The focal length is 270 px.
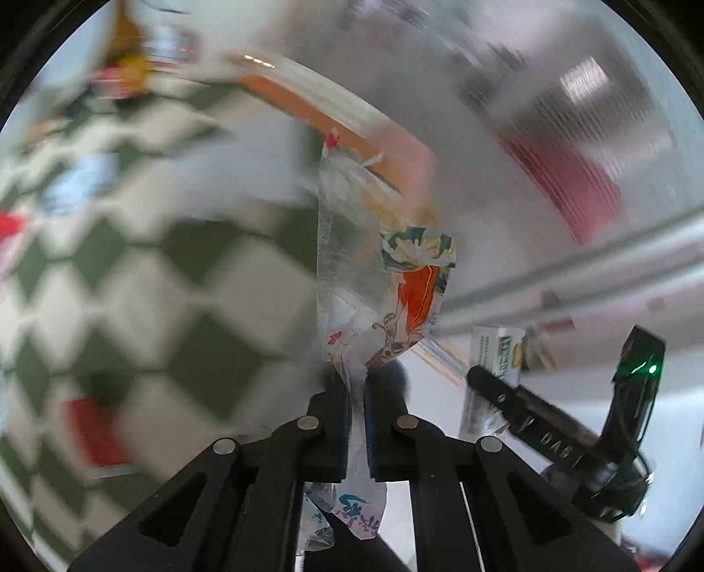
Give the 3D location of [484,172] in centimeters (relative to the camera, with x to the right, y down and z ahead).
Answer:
(27.5, -25.8, 46.6)

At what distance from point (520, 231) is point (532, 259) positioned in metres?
0.087

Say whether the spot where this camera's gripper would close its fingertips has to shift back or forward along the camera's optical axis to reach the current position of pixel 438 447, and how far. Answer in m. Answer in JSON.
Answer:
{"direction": "back", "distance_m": 0.066}

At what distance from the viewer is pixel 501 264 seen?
62.0cm

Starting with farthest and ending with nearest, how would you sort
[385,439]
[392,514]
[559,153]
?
[392,514] → [559,153] → [385,439]

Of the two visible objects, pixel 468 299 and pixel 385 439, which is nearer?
pixel 385 439

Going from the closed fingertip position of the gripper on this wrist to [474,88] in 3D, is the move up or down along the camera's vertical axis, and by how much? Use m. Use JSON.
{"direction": "up", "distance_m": 0.407}

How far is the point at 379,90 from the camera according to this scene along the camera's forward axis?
0.434m

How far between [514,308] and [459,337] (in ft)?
1.199

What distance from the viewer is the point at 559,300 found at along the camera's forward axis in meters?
0.606

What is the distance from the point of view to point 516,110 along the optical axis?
1.061ft

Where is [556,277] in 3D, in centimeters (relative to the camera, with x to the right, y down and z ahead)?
(49.6, -4.9, 51.5)

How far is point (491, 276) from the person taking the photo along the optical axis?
2.198 ft

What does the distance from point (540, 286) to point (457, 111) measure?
46.2 cm

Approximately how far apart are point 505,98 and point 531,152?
0.114 meters

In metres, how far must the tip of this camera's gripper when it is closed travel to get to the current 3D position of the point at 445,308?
0.833

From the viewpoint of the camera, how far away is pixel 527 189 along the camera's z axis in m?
0.433

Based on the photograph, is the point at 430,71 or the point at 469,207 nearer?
the point at 430,71

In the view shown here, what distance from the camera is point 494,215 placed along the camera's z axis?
1.744ft

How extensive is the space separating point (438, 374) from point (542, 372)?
599mm

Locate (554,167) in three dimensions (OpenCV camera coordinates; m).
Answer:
(0.383, -0.244, 0.359)

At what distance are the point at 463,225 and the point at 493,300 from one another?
270mm

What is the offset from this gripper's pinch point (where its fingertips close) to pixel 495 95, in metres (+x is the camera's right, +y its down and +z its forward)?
(0.255, -0.390, 0.195)

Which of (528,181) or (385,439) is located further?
(528,181)

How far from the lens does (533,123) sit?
32.2cm

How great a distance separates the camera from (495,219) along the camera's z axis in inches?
21.08

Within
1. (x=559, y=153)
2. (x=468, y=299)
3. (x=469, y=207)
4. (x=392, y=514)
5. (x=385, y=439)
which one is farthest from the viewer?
(x=392, y=514)
